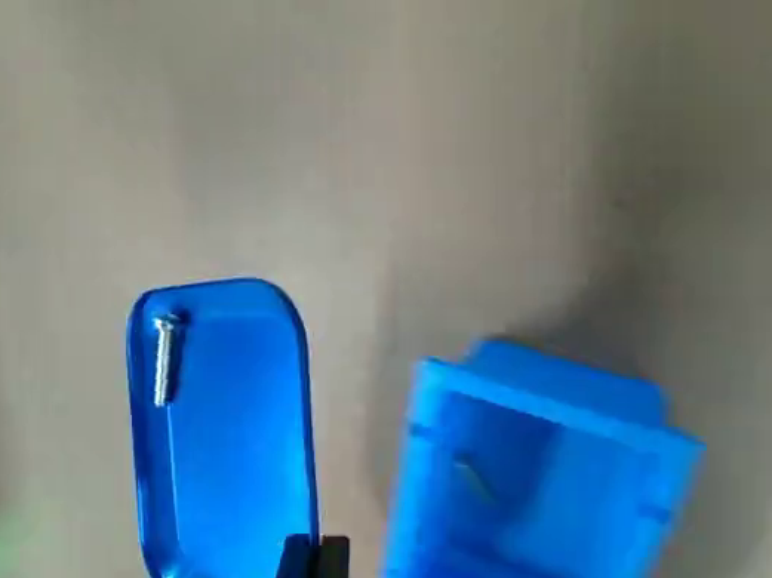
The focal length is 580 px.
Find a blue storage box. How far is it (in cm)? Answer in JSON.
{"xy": [544, 485], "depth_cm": 32.5}
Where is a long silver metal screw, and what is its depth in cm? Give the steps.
Pixel: (168, 325)
Opposite edges: (167, 314), (167, 400)
Apparent size = 400 − 314 = 86 px
Actual size ≈ 2.8 cm
Distance = focal length × actual size / apparent size = 580 × 2.8 / 86 = 18.9 cm
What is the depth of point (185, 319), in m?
0.174
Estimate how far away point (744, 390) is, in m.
0.264
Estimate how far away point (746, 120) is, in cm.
23.2
